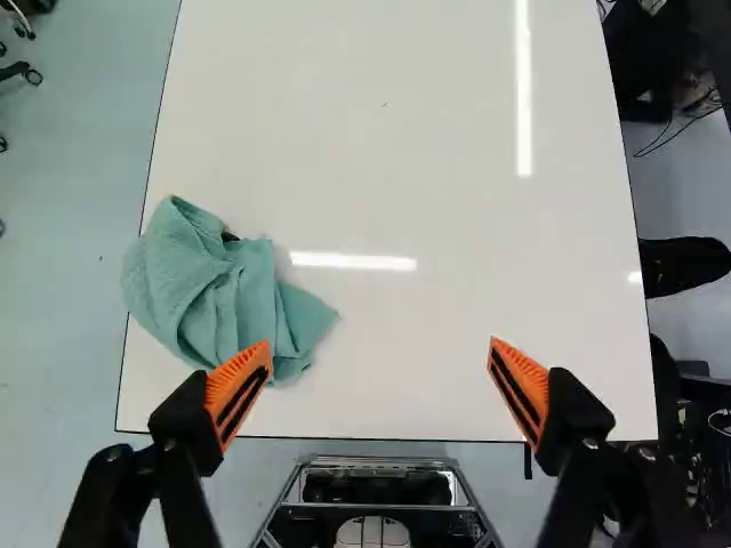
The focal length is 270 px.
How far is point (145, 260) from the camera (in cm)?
24.1
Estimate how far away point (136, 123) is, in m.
1.20
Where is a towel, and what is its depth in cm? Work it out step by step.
Pixel: (206, 287)
Opposite edges: (188, 362), (259, 238)
Size in the image = √((259 − 188)² + (362 − 238)²) = 143 px
Real size ≈ 13.9 cm
Depth = focal length × real size ÷ size in the image = 270 × 13.9 ÷ 143 = 26.2 cm
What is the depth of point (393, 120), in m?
0.34
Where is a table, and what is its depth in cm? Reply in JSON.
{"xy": [434, 230], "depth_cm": 32.3}
